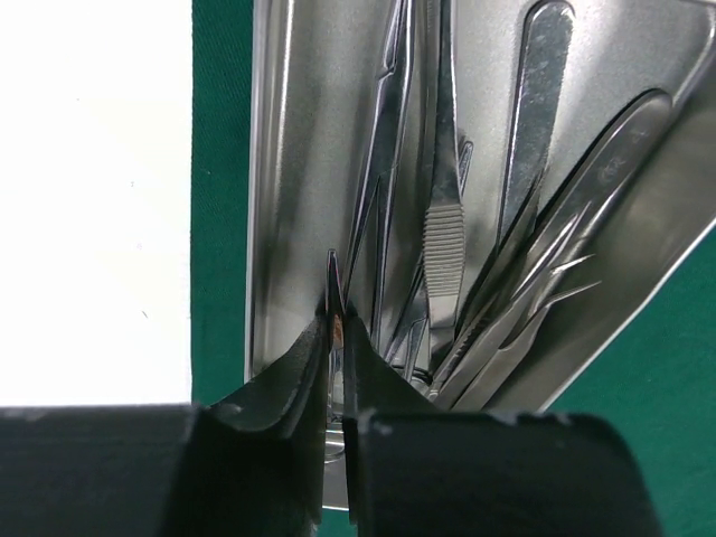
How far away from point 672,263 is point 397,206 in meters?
0.063

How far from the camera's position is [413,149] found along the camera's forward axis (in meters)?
0.105

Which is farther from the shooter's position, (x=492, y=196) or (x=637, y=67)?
(x=492, y=196)

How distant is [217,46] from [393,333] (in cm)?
9.7

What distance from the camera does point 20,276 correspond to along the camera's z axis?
0.477 ft

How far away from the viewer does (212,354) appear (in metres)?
0.164

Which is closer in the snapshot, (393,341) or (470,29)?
(470,29)

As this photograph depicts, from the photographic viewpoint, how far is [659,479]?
22.4cm

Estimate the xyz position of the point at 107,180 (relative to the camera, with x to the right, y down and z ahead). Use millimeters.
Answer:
(-67, -25, 118)

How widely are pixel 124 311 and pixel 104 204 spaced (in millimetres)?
46

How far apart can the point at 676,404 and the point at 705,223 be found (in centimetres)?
12.7

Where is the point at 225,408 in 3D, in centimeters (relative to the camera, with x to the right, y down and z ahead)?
(-2.1, 2.2, 7.2)

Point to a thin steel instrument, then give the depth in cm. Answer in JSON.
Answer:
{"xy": [331, 280], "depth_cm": 13.5}

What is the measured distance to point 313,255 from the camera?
13.0cm

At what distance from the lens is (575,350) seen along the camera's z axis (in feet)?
0.390

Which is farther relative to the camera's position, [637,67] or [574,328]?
[574,328]

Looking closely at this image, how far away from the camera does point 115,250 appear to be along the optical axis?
134 millimetres

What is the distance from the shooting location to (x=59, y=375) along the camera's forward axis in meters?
0.185
